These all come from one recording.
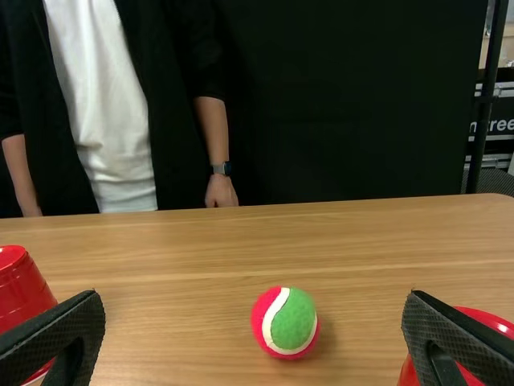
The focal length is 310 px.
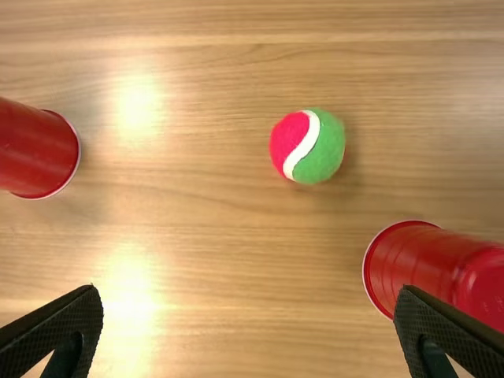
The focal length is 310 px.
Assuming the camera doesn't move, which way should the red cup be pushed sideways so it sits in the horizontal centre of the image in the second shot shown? right
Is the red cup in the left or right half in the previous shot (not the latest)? left
